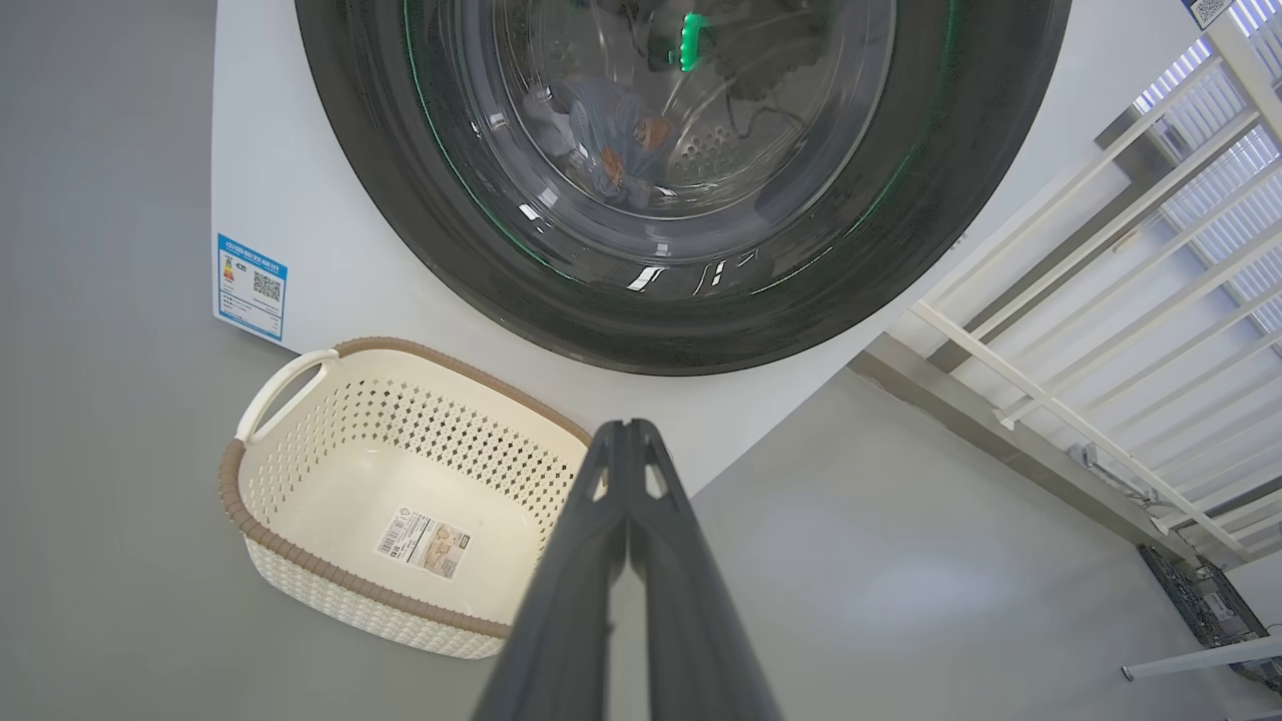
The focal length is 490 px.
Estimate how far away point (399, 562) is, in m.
0.436
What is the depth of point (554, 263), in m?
0.381
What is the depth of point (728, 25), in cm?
33.5
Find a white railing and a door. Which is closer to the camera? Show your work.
White railing: at (1101, 299), depth: about 119.9 cm
Door: at (482, 241), depth: about 36.9 cm
Depths: 36.9 < 119.9
Closer to the camera: door
